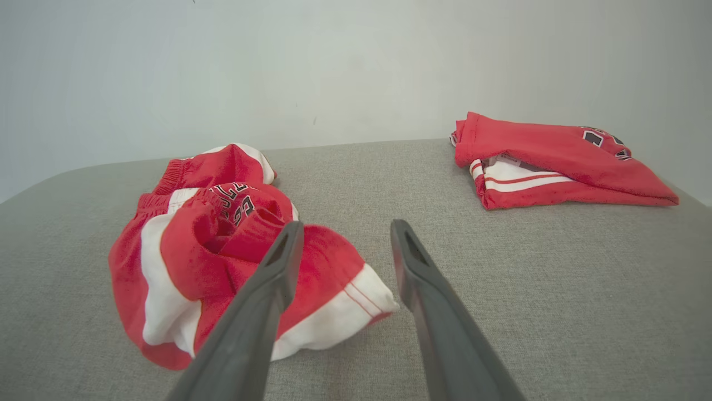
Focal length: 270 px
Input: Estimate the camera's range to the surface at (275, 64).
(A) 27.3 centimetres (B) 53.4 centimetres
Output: B
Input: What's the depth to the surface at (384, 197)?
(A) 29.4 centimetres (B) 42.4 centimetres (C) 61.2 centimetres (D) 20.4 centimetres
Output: A
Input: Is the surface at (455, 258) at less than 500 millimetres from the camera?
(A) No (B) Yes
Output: B
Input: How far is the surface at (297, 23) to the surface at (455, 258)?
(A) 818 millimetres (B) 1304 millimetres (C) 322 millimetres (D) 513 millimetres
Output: D
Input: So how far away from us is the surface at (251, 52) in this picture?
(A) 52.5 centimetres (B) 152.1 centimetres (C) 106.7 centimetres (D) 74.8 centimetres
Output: A
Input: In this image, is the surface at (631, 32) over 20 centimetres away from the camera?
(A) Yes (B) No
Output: A
